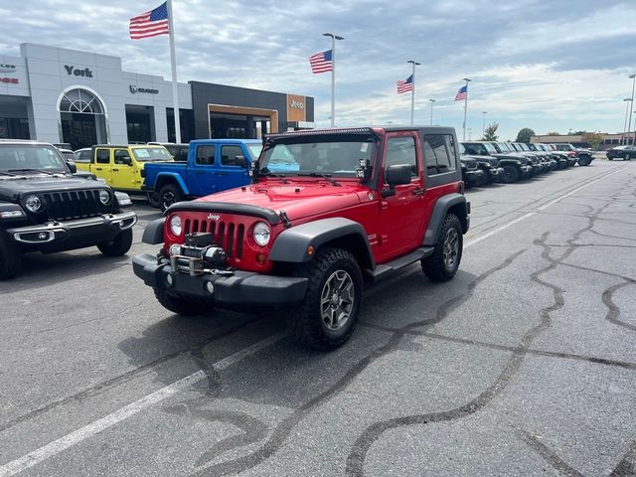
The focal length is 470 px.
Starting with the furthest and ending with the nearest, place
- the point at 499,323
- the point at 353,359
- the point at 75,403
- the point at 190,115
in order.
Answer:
the point at 190,115
the point at 499,323
the point at 353,359
the point at 75,403

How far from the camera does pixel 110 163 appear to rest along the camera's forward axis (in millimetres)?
14828

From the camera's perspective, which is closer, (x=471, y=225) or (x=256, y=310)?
(x=256, y=310)

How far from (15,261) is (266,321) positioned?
3850mm

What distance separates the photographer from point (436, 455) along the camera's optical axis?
264cm

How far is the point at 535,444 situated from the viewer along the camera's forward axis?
8.98 ft

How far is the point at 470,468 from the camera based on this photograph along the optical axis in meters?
2.54

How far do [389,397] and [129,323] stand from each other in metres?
2.77

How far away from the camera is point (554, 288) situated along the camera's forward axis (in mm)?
5688

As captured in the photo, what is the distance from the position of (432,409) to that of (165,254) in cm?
260

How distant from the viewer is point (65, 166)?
8203 mm

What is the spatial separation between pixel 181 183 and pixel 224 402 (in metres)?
9.26

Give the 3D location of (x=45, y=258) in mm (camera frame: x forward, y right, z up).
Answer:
(7730, -4440, -332)

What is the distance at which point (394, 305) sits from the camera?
5.12 metres

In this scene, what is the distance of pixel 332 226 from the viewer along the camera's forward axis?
12.6 ft

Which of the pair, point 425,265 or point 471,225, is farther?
point 471,225

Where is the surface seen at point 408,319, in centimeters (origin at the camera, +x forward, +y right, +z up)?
(470, 90, -80)

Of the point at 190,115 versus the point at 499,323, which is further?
the point at 190,115

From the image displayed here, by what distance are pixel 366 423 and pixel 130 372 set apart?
6.22 feet

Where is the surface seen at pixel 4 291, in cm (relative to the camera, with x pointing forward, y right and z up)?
(586, -387, -66)

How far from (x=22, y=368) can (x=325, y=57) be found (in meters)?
26.0

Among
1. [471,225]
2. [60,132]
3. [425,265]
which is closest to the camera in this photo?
[425,265]

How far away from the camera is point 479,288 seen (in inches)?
226
